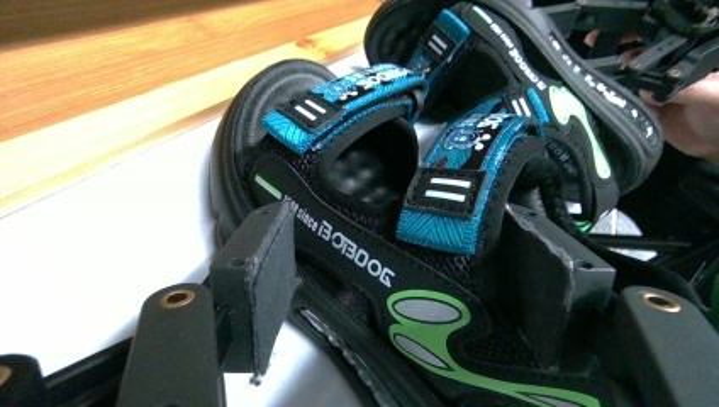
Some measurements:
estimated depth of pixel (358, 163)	14 centimetres
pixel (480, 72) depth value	19 centimetres
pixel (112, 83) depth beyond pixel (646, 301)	9 centimetres
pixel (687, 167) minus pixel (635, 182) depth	15 centimetres
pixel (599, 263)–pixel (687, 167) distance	39 centimetres
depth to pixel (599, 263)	7 centimetres
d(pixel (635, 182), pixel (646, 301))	17 centimetres
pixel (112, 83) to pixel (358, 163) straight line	11 centimetres
